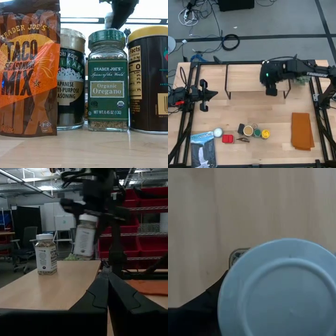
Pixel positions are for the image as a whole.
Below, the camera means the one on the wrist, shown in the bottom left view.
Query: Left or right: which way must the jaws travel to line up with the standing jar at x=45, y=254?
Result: left
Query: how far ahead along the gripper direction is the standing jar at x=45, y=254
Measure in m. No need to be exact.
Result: 0.27
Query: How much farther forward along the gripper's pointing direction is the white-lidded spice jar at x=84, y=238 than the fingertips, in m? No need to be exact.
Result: 0.26
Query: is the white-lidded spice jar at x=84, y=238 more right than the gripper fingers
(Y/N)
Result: N
